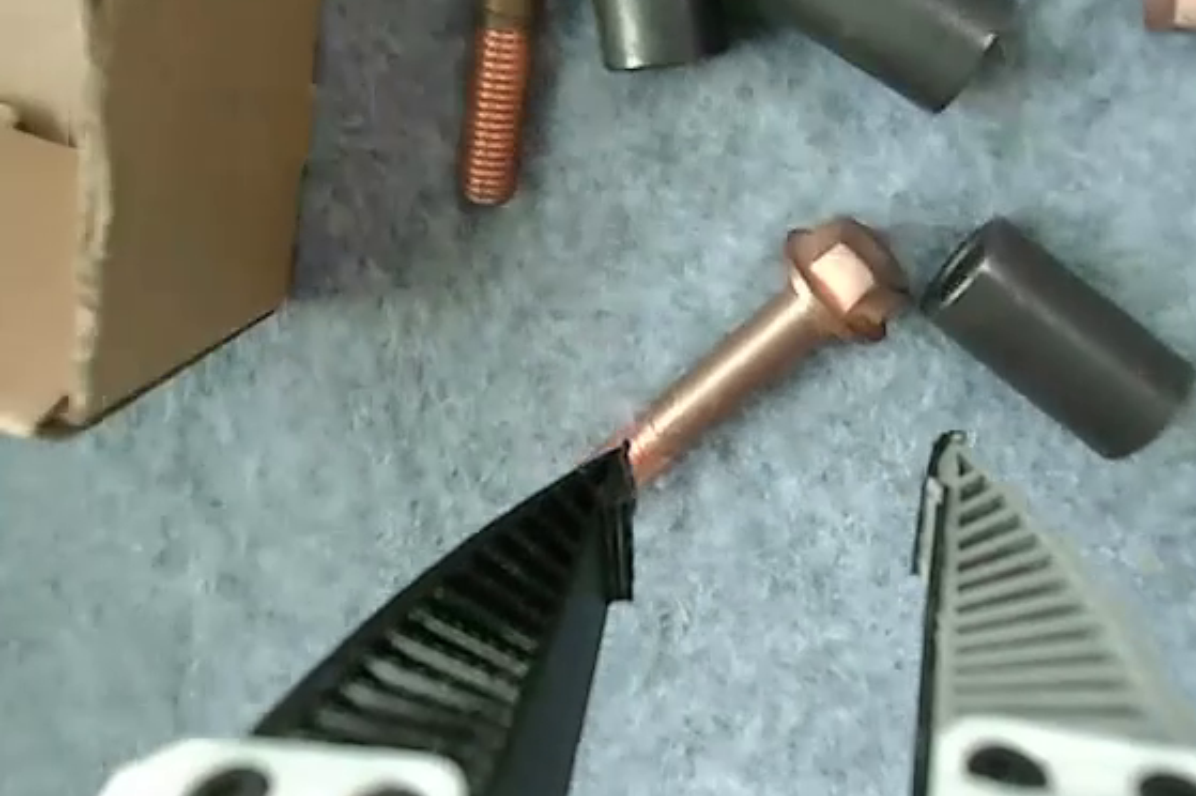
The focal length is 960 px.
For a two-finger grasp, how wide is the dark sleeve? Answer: Best guess: 0.7 inches.
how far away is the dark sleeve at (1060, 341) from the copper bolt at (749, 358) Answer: I'd say 1.7 inches.
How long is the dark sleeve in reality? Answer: close to 1.4 inches
